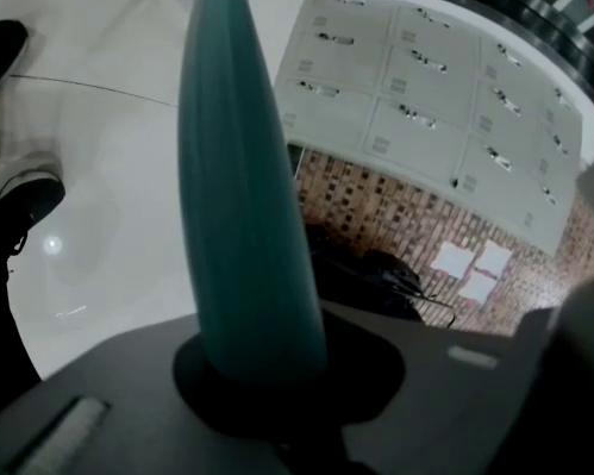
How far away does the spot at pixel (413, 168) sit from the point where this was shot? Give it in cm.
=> 62.6cm.
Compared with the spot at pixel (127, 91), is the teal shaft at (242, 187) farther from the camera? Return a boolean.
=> False
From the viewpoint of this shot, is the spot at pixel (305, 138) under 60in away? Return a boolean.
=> True
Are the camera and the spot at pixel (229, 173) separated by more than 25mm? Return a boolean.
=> True
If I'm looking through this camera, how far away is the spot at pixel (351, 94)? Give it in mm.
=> 592mm.
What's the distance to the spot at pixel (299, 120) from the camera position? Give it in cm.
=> 68.3cm.
